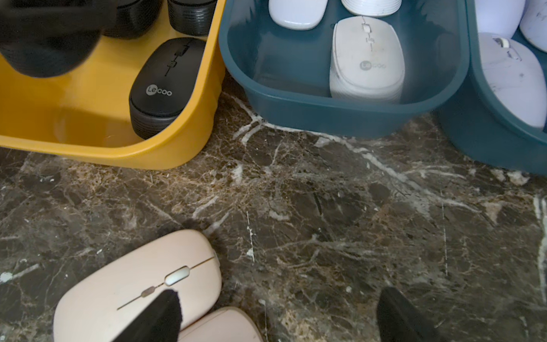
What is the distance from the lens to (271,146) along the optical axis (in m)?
0.218

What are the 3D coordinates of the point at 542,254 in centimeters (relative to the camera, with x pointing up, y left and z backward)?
(-5.6, -19.4, -18.5)

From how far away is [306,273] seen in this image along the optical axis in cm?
18.9

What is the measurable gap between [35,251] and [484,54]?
0.373 meters

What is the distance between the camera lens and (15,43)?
0.354ft

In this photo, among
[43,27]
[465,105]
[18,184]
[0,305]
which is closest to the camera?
[43,27]

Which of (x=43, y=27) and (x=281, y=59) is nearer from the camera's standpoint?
(x=43, y=27)

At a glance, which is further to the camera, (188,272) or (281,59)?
(281,59)

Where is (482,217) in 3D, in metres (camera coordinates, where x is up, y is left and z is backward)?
(-0.032, -0.158, -0.194)

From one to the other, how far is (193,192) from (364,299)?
0.146 metres

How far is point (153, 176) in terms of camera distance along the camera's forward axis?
21.5 cm

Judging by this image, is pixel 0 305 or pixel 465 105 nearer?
pixel 465 105

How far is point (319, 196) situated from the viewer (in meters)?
0.204

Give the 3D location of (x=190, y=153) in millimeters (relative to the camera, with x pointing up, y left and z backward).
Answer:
(13, 62, -195)

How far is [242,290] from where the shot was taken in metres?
0.188

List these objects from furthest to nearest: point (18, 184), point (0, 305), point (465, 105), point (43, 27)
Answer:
point (18, 184), point (0, 305), point (465, 105), point (43, 27)

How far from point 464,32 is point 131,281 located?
0.262 metres

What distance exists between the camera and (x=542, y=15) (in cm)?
21.5

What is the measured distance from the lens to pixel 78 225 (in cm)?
20.7

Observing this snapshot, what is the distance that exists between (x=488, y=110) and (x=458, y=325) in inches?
5.22

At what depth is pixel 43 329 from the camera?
0.188m

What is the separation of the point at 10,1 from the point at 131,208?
13.7cm

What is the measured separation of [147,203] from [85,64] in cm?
14.9
